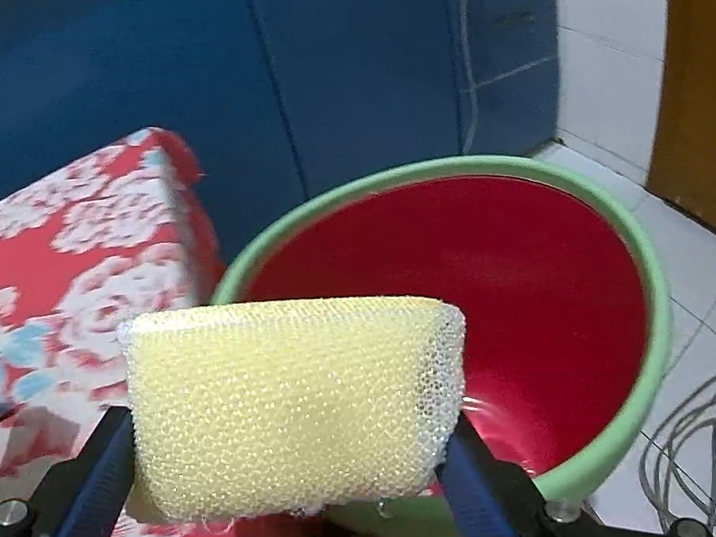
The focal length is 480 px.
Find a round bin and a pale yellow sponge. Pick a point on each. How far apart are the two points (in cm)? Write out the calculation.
Round bin: pixel (555, 276), depth ~ 29.7 cm
Pale yellow sponge: pixel (292, 404), depth ~ 10.3 cm
Gap across the image ~ 18.6 cm
Depth gap = 29.7 - 10.3 = 19.4 cm
Distance = sqrt(gap across the image**2 + depth gap**2) = sqrt(18.6**2 + 19.4**2) = 26.9 cm
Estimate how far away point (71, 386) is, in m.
0.23
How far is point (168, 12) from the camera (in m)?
0.56
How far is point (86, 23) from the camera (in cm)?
51.9
